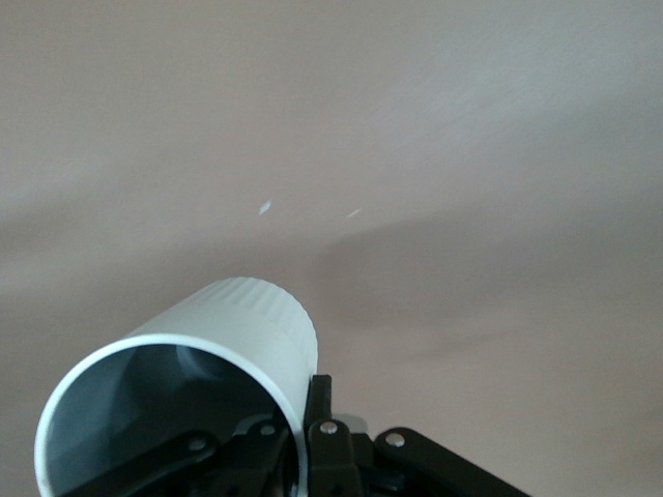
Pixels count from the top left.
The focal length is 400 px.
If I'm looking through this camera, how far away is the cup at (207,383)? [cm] 20.2 centimeters
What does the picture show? A white, open-ended cylinder with a ridged far end is gripped at its rim by black jaws with visible screws, against a blank, pale brownish-grey background.
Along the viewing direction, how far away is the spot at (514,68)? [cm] 28.3 centimeters
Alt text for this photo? A black gripper holds a white cylindrical cup-like object above a plain beige surface.
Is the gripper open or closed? Closed on the object's wall
